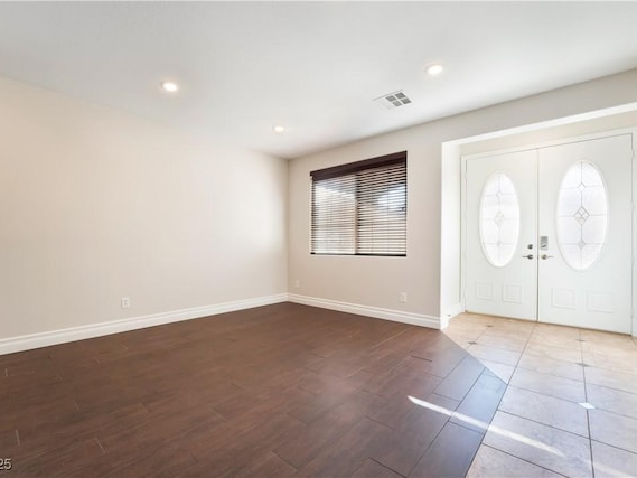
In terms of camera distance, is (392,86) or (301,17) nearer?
(301,17)

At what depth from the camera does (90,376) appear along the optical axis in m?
2.32

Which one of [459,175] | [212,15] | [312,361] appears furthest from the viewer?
[459,175]

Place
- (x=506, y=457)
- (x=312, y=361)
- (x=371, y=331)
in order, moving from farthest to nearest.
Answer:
(x=371, y=331) > (x=312, y=361) > (x=506, y=457)

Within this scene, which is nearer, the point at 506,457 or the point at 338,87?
the point at 506,457

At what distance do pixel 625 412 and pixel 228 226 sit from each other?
15.2 ft

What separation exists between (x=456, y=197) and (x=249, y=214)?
3398mm

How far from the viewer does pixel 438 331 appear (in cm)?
373

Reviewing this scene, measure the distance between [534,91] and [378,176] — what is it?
2029mm

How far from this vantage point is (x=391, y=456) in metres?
1.54

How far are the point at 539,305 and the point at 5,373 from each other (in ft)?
20.0

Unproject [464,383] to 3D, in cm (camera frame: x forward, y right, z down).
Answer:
(239, 118, 117)

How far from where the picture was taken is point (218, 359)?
2.76 m

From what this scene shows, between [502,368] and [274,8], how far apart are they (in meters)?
3.47

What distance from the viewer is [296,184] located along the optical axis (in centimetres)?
556

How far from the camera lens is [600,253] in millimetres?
3818

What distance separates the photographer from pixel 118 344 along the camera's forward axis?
3.09m

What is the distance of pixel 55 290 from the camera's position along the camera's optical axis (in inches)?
119

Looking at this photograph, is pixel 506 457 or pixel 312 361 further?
pixel 312 361

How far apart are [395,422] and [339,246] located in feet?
11.0

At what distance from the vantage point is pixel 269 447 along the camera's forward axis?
5.17ft

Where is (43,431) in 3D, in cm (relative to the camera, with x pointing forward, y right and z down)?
(164, -164, 114)

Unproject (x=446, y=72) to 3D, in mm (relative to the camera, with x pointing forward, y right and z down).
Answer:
(2750, 1190, -1566)
